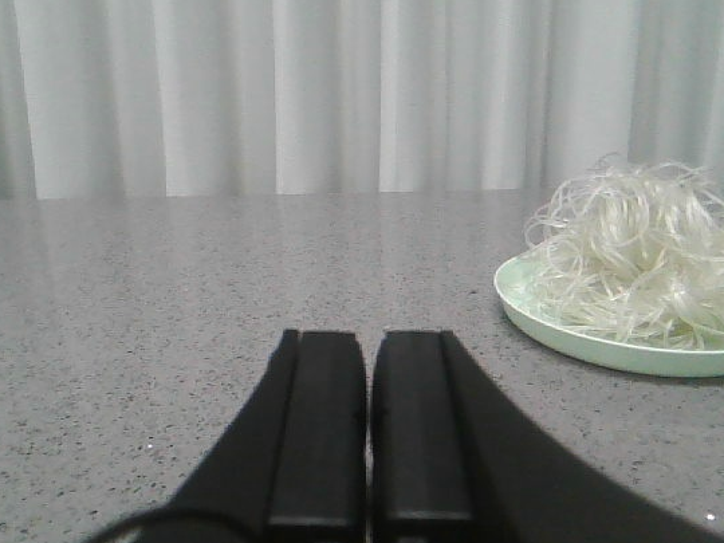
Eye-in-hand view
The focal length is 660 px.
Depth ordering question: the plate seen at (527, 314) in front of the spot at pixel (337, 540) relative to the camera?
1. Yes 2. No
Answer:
2
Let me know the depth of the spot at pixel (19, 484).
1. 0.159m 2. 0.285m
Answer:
2
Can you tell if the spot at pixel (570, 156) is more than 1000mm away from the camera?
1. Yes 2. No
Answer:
2
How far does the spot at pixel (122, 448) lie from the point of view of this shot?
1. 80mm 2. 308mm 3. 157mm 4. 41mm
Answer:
2
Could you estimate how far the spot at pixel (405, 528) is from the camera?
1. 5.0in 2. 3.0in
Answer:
2
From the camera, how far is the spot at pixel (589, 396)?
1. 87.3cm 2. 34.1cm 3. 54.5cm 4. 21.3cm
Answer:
2
